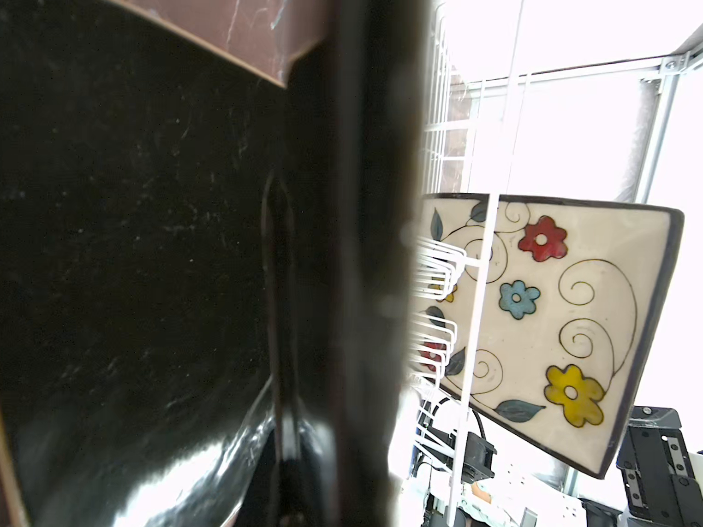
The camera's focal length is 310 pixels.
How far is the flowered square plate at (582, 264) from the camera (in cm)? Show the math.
Real size ≈ 21.2 cm
Opposite edges: (501, 425), (570, 200)
Size in the image = √((570 − 501)² + (425 − 200)²) = 235 px
Distance = focal length × real size / size in the image = 310 × 21.2 / 235 = 28.0 cm
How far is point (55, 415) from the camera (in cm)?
9.6
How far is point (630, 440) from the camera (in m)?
0.398
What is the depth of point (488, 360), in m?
0.334
